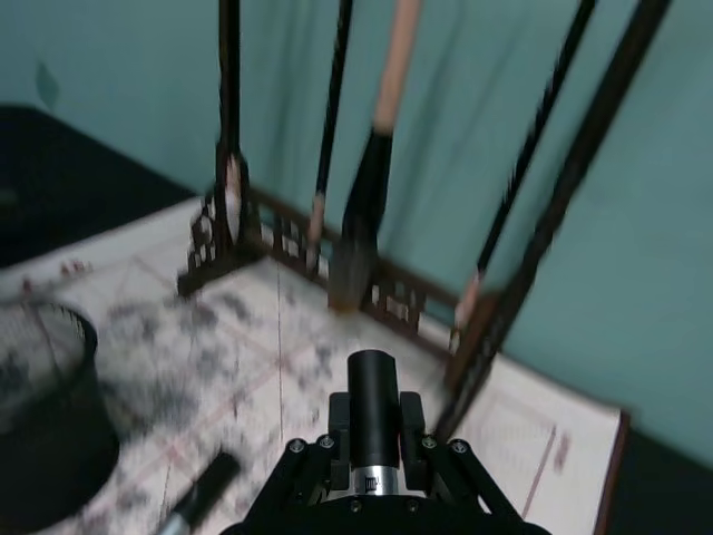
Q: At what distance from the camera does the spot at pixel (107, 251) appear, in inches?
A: About 17.0 inches
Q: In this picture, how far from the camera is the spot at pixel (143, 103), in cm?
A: About 55.6 centimeters
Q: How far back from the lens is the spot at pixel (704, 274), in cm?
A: About 30.1 centimeters
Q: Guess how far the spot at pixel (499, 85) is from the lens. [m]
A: About 0.325 meters
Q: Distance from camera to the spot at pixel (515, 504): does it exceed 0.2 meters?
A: Yes
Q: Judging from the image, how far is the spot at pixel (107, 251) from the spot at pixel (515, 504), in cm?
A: About 41.7 centimeters
